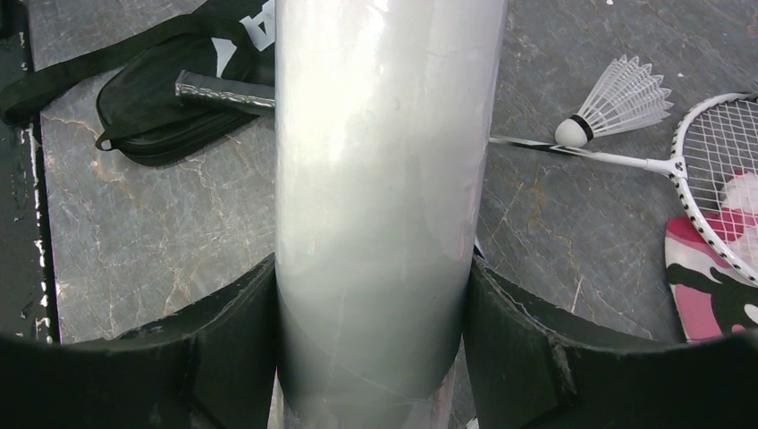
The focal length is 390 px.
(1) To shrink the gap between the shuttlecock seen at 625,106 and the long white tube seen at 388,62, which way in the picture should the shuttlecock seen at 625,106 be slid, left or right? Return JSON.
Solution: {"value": "left"}
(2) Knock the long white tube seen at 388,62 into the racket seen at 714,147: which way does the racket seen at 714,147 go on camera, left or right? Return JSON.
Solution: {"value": "right"}
